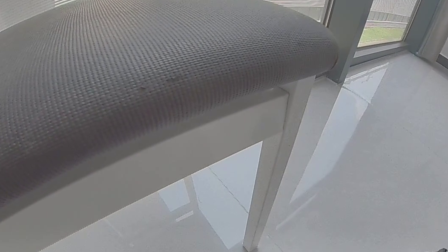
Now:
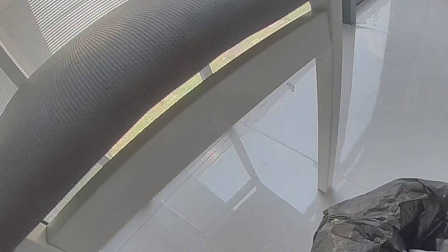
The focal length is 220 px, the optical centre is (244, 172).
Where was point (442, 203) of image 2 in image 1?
out of view
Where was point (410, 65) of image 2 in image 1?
[378, 142]
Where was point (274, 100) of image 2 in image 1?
hidden
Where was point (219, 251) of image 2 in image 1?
out of view
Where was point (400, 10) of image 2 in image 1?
[389, 84]
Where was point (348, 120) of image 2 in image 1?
[297, 182]
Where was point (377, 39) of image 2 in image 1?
[356, 105]
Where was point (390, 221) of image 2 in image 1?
out of view
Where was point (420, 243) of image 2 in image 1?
out of view
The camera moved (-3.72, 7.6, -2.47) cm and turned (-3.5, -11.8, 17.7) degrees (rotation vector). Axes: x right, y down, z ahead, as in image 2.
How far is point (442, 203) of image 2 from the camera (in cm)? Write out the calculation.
Same point in image 1: out of view, so can't triangulate
Depth ≈ 20.7 cm
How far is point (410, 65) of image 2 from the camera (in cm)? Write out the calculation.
Same point in image 1: (378, 142)
Lens distortion: too large to triangulate
Depth ≈ 64.9 cm
